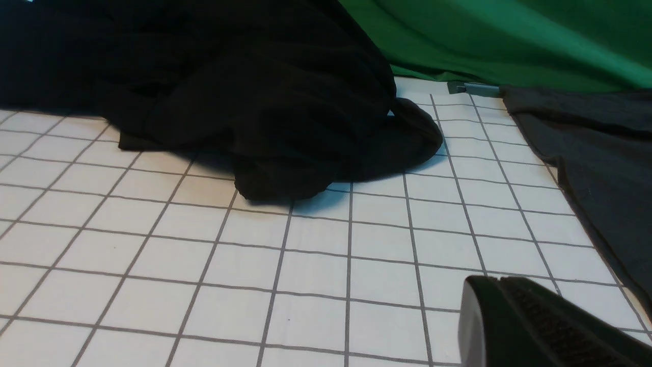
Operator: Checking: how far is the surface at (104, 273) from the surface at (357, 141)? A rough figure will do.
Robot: Approximately 0.21 m.
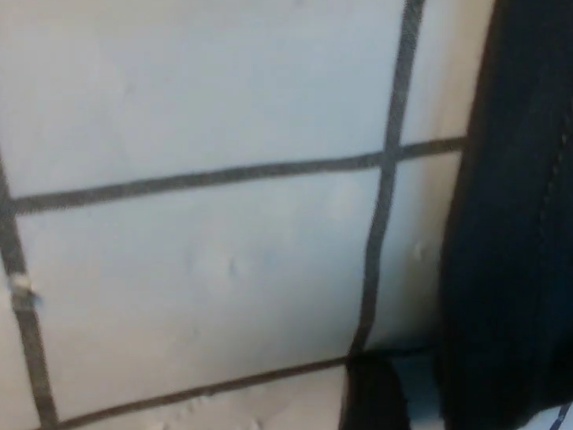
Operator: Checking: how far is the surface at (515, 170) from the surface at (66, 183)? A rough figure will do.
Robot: Approximately 0.06 m.
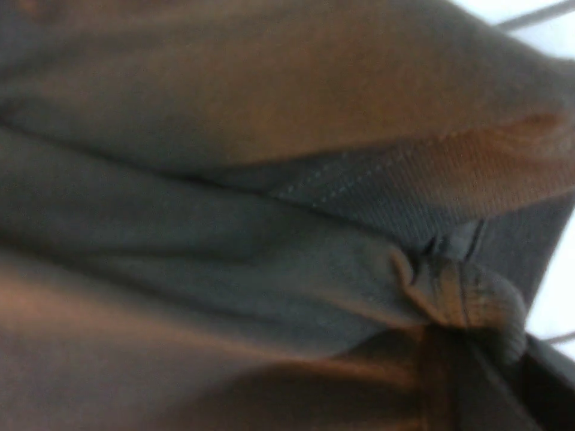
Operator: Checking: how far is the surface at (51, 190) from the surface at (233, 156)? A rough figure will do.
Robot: Approximately 0.04 m.
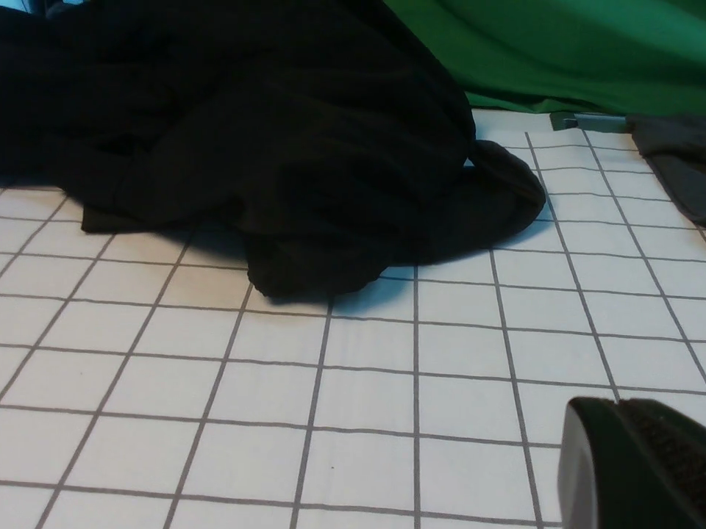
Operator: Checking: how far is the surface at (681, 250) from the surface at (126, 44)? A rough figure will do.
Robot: Approximately 0.39 m.
